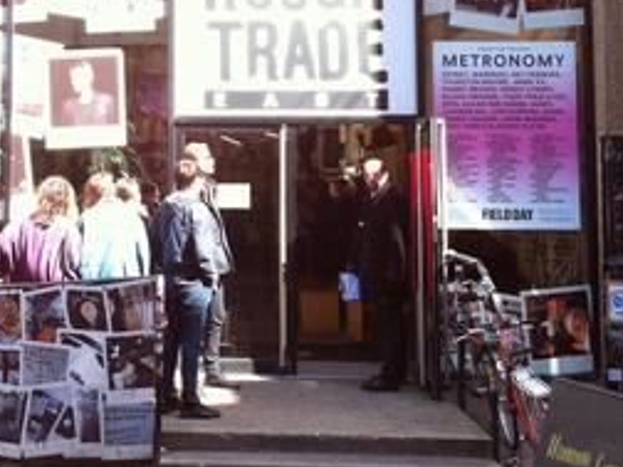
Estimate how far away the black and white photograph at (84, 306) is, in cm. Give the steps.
Opposite edges: (87, 286), (87, 331)
Real size ≈ 28.5 cm
Apparent size = 331 - 286 = 45 px
Focal length ≈ 1150 px
Distance from the camera = focal length * real size / apparent size = 1150 * 28.5 / 45 = 728.3 cm
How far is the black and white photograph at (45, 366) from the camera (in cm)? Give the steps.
Opposite edges: (20, 363), (70, 363)
Real size ≈ 32.0 cm
Apparent size = 70 - 20 = 50 px
Distance from the camera = focal length * real size / apparent size = 1150 * 32.0 / 50 = 736.0 cm
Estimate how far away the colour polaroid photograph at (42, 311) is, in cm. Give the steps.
Opposite edges: (46, 286), (46, 342)
Real size ≈ 36.1 cm
Apparent size = 342 - 286 = 56 px
Distance from the camera = focal length * real size / apparent size = 1150 * 36.1 / 56 = 741.3 cm
